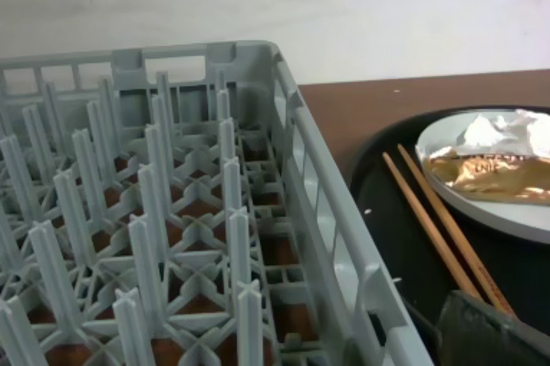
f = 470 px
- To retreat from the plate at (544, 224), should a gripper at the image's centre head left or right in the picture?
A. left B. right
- A
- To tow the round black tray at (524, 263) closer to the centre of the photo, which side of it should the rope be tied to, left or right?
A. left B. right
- A
